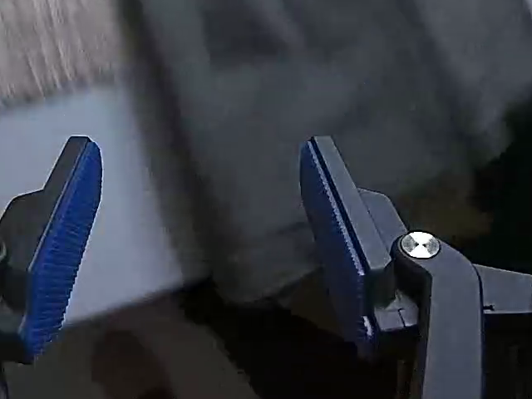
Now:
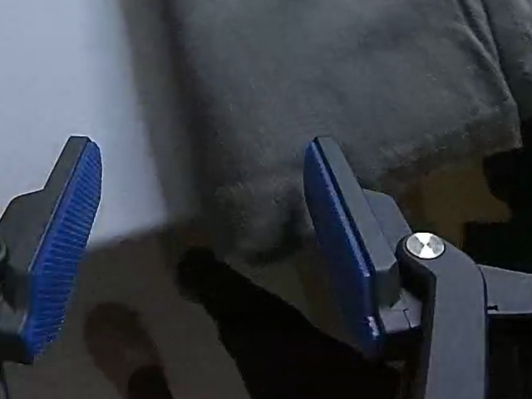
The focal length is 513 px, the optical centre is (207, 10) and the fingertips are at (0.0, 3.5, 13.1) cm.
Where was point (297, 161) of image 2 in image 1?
[285, 227]
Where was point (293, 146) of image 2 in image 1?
[281, 219]
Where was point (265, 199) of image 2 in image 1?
[254, 259]
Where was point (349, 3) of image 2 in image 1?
[321, 98]
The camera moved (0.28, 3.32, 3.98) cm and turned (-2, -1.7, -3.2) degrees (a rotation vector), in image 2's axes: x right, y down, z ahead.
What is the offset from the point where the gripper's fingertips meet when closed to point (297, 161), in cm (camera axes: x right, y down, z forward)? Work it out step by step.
Match in image 1: (285, 227)
Lens distortion: too large to triangulate
Depth ≈ 14.3 cm
Right of the camera ≈ 2.6 cm
Down from the camera ≈ 4.4 cm
From the fingertips = (right, down, depth) − fingertips = (2.6, 4.4, 14.3) − (0.0, 3.5, 13.1) = (2.6, 0.9, 1.2) cm
Between the fingers? maybe
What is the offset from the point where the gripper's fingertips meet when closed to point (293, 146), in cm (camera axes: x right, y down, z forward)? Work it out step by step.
Match in image 1: (281, 219)
Lens distortion: too large to triangulate
Depth ≈ 14.5 cm
Right of the camera ≈ 2.5 cm
Down from the camera ≈ 4.0 cm
From the fingertips = (right, down, depth) − fingertips = (2.5, 4.0, 14.5) − (0.0, 3.5, 13.1) = (2.5, 0.5, 1.4) cm
Between the fingers? maybe
